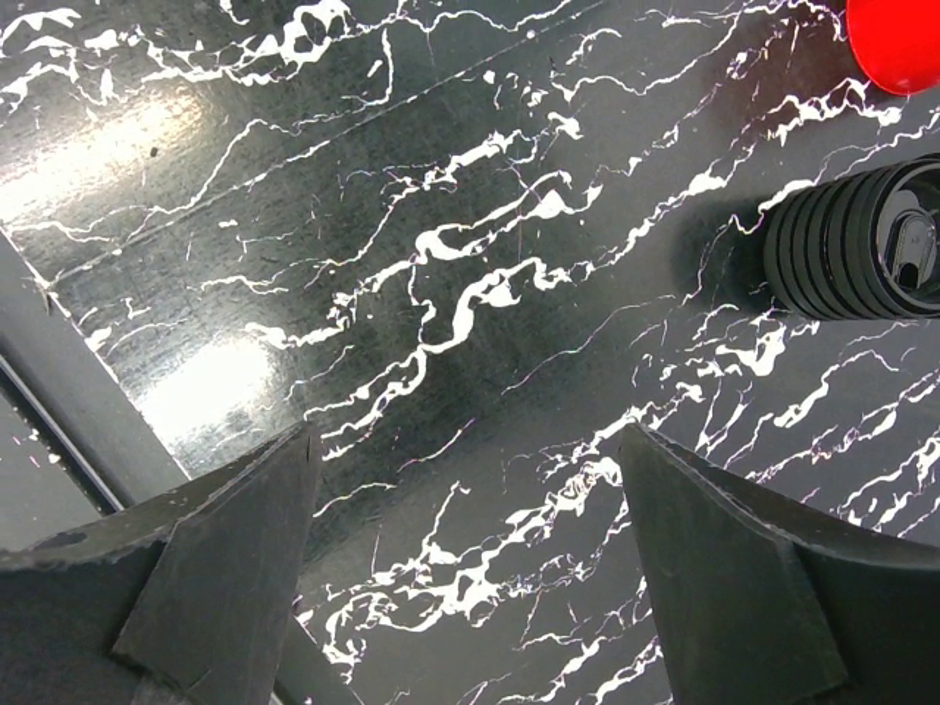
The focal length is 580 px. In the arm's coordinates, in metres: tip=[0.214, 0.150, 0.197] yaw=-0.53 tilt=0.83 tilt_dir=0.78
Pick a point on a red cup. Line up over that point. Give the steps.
Red cup: pixel (892, 33)
Spot straight below the gripper: (383, 370)
Error right in the image ~ 0.327 m
Error up in the image ~ 0.213 m
Image right, in the arm's axes = (cos(yaw), sin(yaw)) = (cos(-0.53), sin(-0.53)) = (0.863, -0.506)
Image up, in the arm's axes = (-sin(yaw), cos(yaw)) = (0.506, 0.863)
Move = error right * image right + error up * image up = 0.327 * (0.863, -0.506) + 0.213 * (0.506, 0.863) = (0.390, 0.018) m
Target = tip + move = (0.214, 0.150) + (0.390, 0.018) = (0.604, 0.168) m
Length of the move = sqrt(0.390**2 + 0.018**2) = 0.390 m
Lined up before moving (within 0.02 m)? 0.390 >= 0.02, so no
